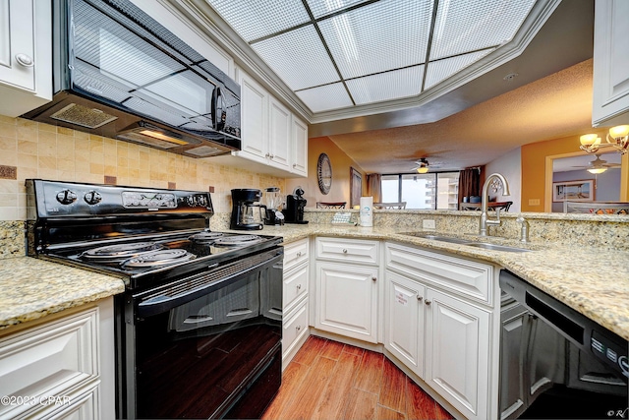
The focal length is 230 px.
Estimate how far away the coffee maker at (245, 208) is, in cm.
181.7
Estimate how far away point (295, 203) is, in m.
2.46
